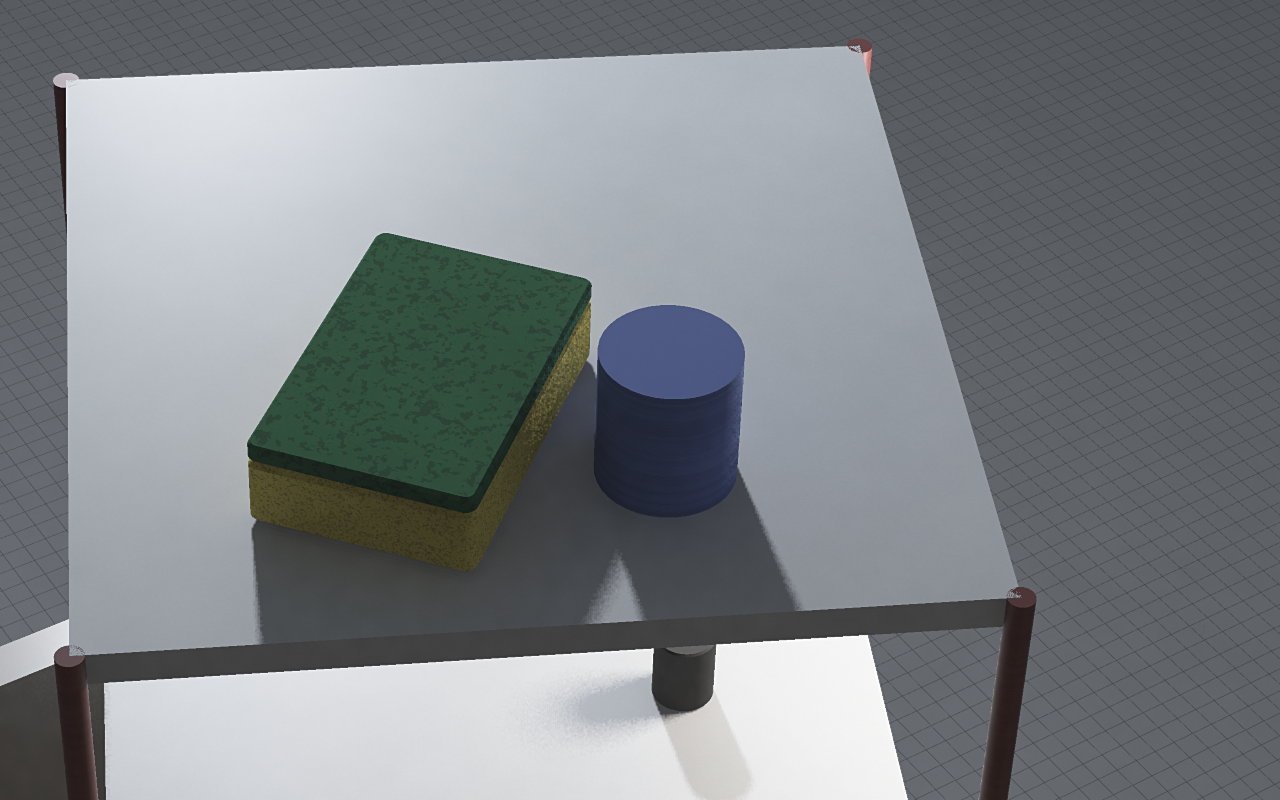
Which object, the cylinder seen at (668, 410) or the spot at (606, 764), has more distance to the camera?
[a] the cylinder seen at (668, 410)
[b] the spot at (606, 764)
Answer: b
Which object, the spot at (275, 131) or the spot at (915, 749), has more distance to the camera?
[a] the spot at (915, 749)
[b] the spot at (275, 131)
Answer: a
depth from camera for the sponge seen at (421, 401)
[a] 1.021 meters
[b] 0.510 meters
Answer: a
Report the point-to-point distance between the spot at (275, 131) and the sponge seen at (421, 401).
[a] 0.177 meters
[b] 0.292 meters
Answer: a
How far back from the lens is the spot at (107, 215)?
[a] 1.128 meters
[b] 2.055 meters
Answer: a
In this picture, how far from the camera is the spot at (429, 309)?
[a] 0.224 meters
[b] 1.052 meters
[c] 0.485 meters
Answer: b
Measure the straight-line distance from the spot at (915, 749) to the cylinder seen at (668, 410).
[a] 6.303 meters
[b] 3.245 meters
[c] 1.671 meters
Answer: c
